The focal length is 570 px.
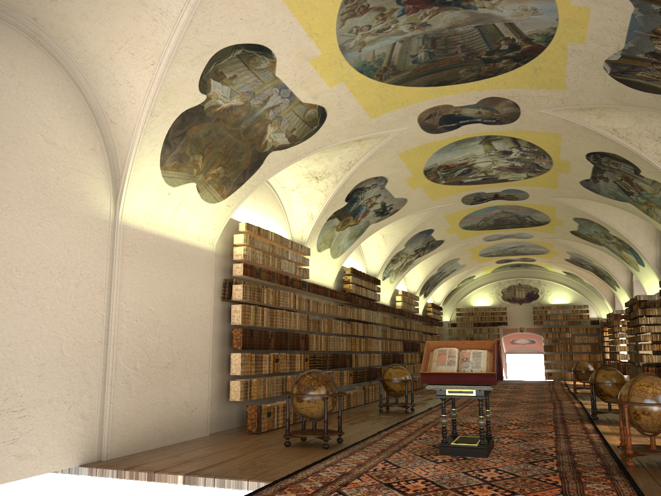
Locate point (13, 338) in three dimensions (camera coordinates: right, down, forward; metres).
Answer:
(-4.47, 1.11, 8.08)

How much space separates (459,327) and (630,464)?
31.8 m

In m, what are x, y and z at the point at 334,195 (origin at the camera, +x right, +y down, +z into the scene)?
(0.10, -1.84, 16.44)

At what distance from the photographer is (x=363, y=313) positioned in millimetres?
21572

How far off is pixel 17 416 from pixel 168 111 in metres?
5.36

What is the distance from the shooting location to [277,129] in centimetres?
1225

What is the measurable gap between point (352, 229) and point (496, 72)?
8506 mm

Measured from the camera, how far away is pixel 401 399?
72.1 ft

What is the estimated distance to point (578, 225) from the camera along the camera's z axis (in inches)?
916

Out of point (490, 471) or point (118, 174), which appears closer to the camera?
point (490, 471)

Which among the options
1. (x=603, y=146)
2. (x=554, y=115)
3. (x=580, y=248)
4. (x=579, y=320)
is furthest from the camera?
(x=579, y=320)

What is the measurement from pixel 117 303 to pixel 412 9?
7139 mm

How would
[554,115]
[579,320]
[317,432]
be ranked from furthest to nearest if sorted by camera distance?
[579,320] > [554,115] > [317,432]

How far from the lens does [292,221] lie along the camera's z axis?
17.2m

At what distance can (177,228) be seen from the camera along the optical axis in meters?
11.7

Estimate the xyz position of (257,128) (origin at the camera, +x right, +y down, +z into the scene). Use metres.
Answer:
(-1.50, -2.70, 11.85)

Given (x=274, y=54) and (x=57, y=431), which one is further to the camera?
(x=274, y=54)

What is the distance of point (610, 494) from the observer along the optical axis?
278 inches

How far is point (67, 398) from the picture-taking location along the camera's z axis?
892 cm

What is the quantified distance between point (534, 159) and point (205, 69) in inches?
426

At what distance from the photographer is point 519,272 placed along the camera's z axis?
39402 mm

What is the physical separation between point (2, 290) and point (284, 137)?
6655 mm

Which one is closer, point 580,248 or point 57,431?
point 57,431
